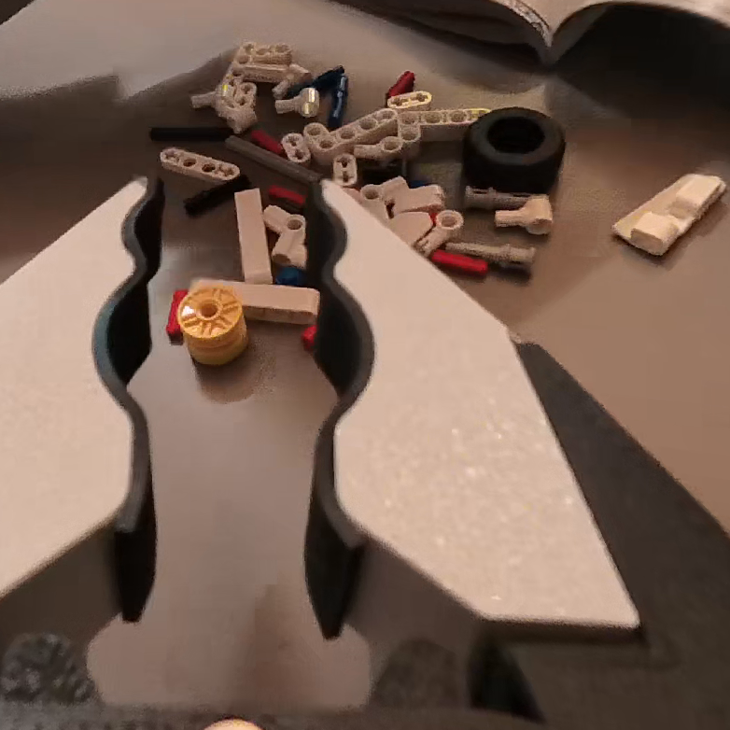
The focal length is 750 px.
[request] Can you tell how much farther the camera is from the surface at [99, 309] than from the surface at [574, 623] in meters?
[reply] ~0.02 m
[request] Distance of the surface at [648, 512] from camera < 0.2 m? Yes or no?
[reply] Yes
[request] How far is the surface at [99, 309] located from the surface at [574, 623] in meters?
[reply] ~0.06 m
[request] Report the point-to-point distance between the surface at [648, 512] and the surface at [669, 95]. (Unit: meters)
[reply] ~0.22 m
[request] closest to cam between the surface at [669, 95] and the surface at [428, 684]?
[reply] The surface at [428, 684]
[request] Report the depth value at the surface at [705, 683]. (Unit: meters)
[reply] ~0.07 m
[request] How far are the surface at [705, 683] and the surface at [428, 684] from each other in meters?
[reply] ~0.02 m
